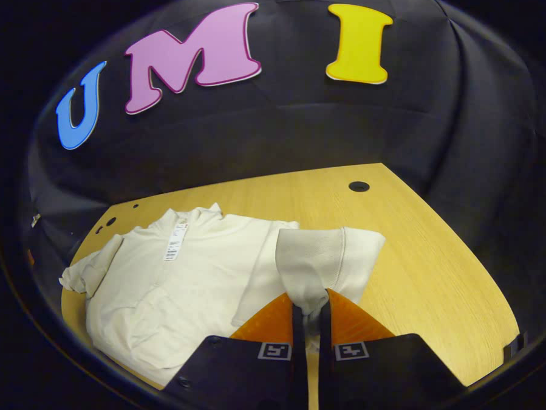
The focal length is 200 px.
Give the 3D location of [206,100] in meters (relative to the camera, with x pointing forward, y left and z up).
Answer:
(0.390, 0.174, 0.282)

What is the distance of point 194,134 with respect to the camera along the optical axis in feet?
1.495

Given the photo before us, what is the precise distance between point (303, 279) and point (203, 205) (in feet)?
1.396

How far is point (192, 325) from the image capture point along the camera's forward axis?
217 mm

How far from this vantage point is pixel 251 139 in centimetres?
49.1

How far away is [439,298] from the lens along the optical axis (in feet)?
0.537

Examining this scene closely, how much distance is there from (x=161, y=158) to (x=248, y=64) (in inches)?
14.63

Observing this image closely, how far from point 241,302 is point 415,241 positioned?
12.10 inches

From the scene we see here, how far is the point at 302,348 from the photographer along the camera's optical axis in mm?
66

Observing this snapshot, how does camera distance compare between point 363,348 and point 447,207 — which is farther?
point 447,207

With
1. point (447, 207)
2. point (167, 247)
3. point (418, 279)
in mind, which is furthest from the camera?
point (447, 207)

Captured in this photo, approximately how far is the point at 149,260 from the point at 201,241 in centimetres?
14.3

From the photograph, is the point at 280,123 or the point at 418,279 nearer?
the point at 418,279

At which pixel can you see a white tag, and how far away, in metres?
[176,243], 0.388 metres

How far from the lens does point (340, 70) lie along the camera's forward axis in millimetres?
342

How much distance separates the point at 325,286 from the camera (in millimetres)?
143

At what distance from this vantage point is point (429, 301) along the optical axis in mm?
168

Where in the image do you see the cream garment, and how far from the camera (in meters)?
(178, 281), 0.286 meters

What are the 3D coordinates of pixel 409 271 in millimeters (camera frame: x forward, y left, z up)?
(224, -200, -115)

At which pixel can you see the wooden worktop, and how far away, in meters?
[427,269], 0.213 meters
